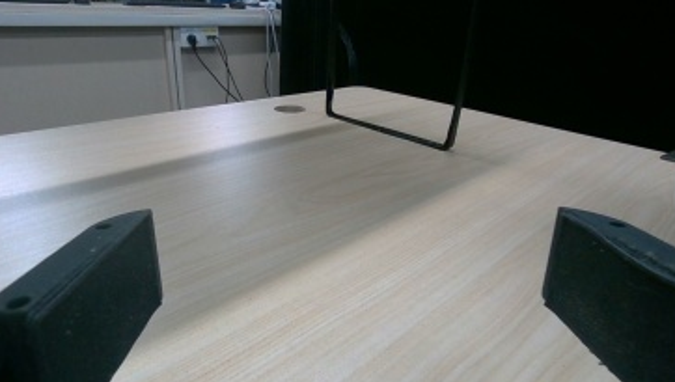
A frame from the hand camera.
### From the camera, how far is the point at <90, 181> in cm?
Somewhere near 34.5 cm.

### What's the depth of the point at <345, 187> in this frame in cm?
The camera is 36.7 cm from the point at <345, 187>.

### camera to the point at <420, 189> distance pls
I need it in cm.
Depth: 37.4 cm.

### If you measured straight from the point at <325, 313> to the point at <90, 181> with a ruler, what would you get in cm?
Just about 25.9 cm.

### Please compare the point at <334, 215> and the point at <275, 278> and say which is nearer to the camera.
It looks like the point at <275, 278> is nearer.

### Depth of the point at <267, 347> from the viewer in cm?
19.0 cm from the camera.

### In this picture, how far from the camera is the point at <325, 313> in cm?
About 21.4 cm.

